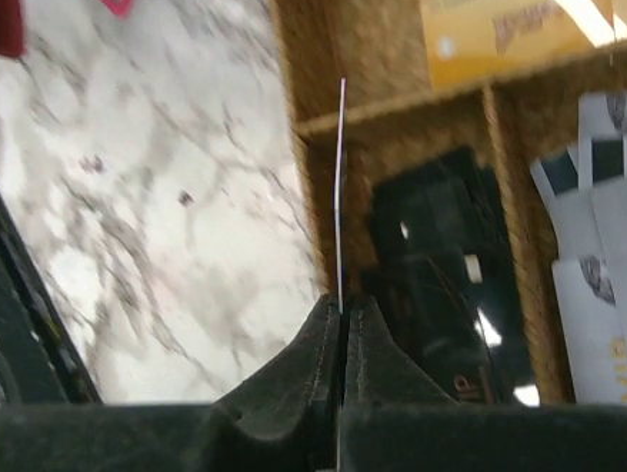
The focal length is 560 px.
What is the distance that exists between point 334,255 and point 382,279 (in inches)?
1.40

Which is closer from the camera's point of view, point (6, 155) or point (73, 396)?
point (73, 396)

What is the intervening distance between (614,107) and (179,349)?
28.1 cm

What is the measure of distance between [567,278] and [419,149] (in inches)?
3.74

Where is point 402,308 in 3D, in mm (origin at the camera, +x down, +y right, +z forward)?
(35, 43, 267)

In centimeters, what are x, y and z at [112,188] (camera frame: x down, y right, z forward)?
(-3.2, -13.2, 38.6)

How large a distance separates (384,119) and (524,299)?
93mm

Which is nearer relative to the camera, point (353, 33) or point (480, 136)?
point (480, 136)

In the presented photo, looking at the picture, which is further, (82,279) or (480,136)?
(82,279)

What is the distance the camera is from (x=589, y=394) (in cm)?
22.9

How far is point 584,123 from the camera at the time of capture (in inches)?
9.29

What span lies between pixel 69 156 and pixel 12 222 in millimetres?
84

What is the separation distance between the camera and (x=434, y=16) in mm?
269

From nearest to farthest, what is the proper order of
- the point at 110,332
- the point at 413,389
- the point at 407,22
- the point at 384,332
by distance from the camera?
the point at 413,389
the point at 384,332
the point at 407,22
the point at 110,332

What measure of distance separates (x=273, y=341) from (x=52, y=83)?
9.76 inches

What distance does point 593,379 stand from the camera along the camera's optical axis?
0.748 ft

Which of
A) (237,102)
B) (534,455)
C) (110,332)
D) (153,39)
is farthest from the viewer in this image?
(110,332)

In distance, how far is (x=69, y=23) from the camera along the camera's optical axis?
40.3 centimetres

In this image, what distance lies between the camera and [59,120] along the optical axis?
41.0cm

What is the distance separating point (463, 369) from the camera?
0.25m

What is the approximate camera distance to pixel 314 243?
0.24 metres

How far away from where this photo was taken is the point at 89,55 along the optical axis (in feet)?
1.29

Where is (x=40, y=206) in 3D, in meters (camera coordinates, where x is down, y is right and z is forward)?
(-0.021, -0.194, 0.421)
